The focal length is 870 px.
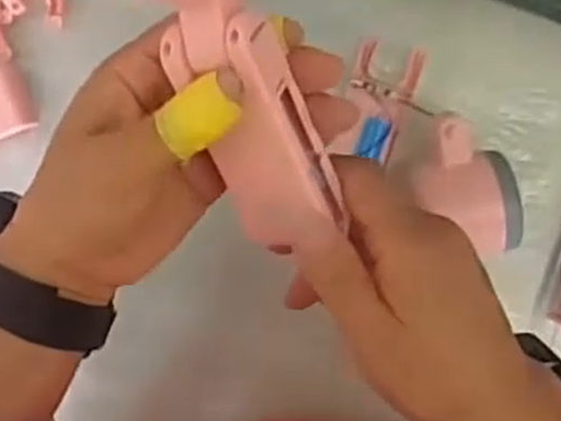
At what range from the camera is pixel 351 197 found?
355 millimetres

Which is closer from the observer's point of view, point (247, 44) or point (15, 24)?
point (247, 44)

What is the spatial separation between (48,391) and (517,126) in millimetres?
320

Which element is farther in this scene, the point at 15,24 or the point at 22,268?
the point at 15,24

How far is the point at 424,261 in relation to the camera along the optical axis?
0.345m

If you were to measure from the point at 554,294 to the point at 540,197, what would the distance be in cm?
6.0

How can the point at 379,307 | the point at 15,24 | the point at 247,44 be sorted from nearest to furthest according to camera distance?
1. the point at 247,44
2. the point at 379,307
3. the point at 15,24

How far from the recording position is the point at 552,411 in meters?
0.353

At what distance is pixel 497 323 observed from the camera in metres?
0.364

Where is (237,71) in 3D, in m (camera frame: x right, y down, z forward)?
(-0.016, -0.049, 0.313)

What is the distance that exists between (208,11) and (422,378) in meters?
0.162

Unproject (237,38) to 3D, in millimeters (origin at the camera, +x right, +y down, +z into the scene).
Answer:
(-15, -60, 307)

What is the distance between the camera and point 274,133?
32.5cm

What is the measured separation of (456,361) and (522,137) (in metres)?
0.231

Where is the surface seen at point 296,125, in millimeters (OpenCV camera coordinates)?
(6, -33, 337)

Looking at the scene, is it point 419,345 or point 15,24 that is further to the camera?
point 15,24

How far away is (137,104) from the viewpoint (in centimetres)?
33.8

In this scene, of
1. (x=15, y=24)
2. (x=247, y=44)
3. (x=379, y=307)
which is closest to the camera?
(x=247, y=44)

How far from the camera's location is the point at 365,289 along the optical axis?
1.112 ft

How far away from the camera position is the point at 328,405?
20.28 inches

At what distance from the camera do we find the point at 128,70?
1.111 feet

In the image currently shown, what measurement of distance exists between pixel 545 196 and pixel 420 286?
0.221 meters

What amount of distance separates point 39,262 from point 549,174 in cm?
32.3
